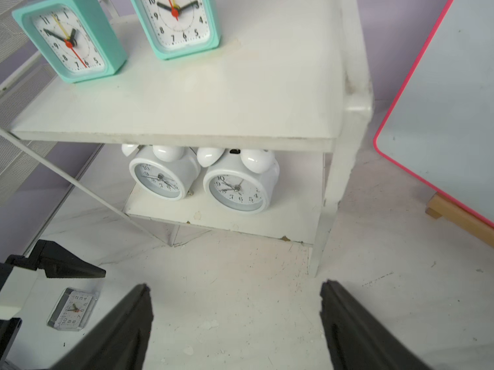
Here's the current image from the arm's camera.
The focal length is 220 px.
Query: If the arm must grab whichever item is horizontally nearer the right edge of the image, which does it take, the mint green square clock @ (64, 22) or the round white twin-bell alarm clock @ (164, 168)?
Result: the round white twin-bell alarm clock
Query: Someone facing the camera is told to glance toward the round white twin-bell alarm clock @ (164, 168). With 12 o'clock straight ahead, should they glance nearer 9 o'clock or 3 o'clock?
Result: 3 o'clock
